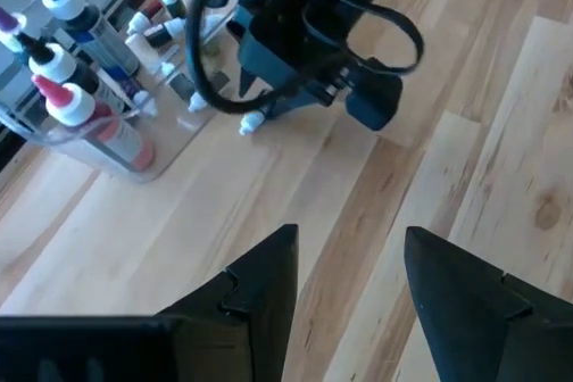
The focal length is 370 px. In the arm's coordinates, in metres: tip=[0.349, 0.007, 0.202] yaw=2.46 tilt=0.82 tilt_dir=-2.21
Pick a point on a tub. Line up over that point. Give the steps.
Tub: at (129, 171)
Going straight down, the gripper lands at: (349, 321)
Gap right in the picture: about -0.199 m
Gap up in the picture: about 0.127 m
Picture right, in the arm's axes = (cos(yaw), sin(yaw)) = (cos(2.46), sin(2.46)) = (-0.777, 0.630)
Picture up, in the arm's axes = (-sin(yaw), cos(yaw)) = (-0.630, -0.777)
Move = gap right * picture right + gap up * picture up = -0.199 * (-0.777, 0.630) + 0.127 * (-0.630, -0.777) = (0.075, -0.224) m
Target = tip + move = (0.349, 0.007) + (0.075, -0.224) = (0.424, -0.217) m
Length of the move = sqrt(0.075^2 + (-0.224)^2) = 0.236 m
Lined up to begin with (within 0.02 m)? 0.236 >= 0.02, so no
